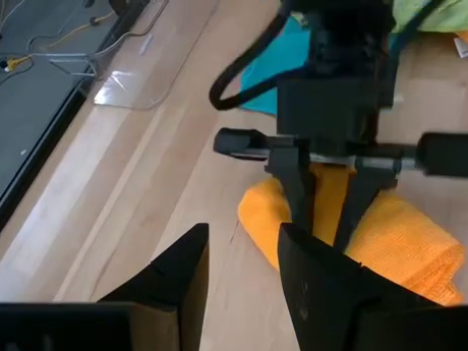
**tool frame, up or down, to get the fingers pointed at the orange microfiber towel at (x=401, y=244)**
down

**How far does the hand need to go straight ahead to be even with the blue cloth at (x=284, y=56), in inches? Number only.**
12.0

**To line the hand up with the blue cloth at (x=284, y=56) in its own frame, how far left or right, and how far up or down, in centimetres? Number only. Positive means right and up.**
(6.9, 6.7)

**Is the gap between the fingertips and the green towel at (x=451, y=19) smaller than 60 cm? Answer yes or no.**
yes

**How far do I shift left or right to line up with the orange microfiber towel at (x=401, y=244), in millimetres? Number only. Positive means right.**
126

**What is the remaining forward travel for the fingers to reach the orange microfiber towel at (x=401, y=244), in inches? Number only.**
4.5

